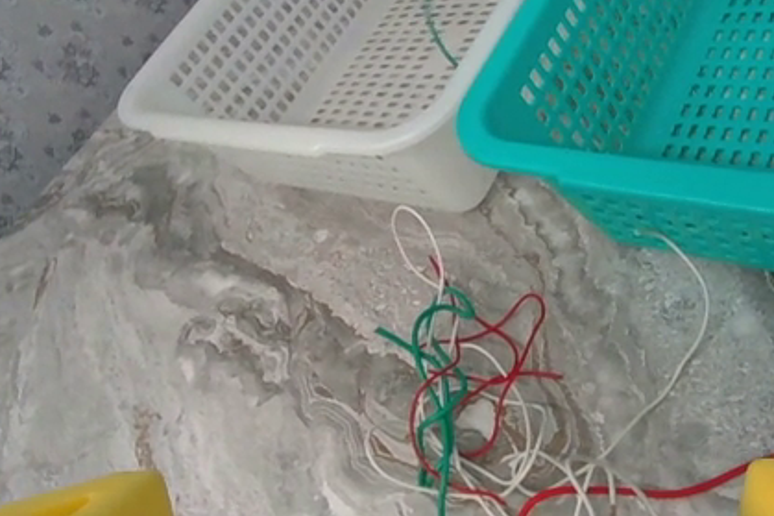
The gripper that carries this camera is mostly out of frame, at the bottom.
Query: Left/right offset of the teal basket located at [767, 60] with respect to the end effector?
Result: I'd say 6.9 inches to the right.
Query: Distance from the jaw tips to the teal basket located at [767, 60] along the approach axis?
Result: 12.8 inches or so.
